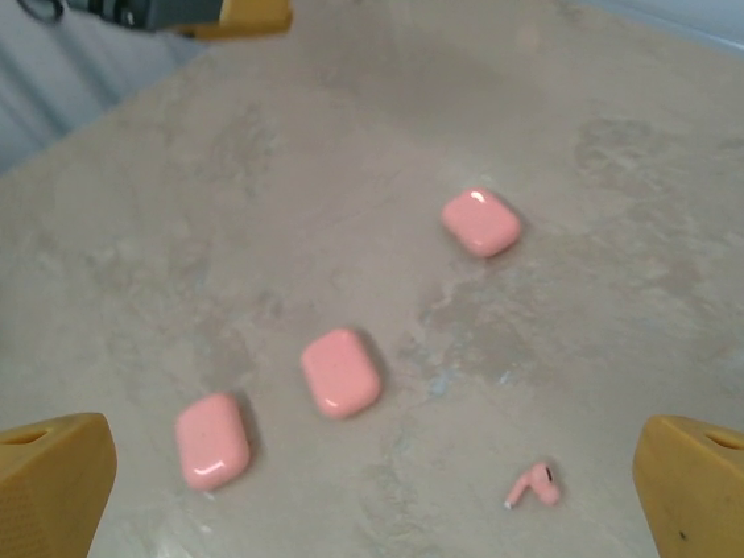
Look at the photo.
Which half of the frame is the better place to drop a tool that must not touch the pink earbud at x=537, y=476, left or right? Answer: Left
Which side edge, right or left, would the pink earbud at x=537, y=476 leave the frame through if it took the longest horizontal path out? Answer: Left
